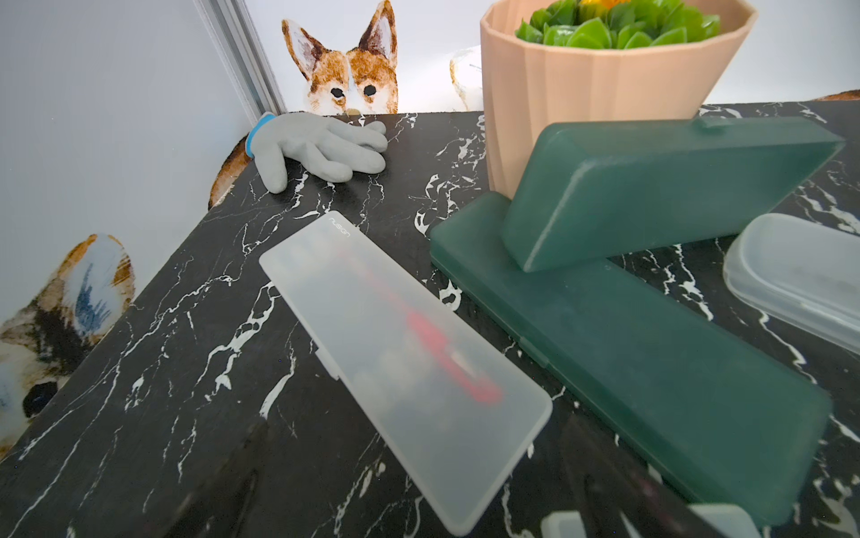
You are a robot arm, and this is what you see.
Input: Is the width of the frosted case at pixel <404, 364> above 10 cm?
Output: No
Input: How long would the frosted case at pixel <404, 364> be if I held it up to a ruler?
Output: 19.2 cm
Input: I'm trying to tell which is farther from the camera, the dark green case at pixel <651, 374> or the grey glove at pixel <321, 149>.
Output: The grey glove
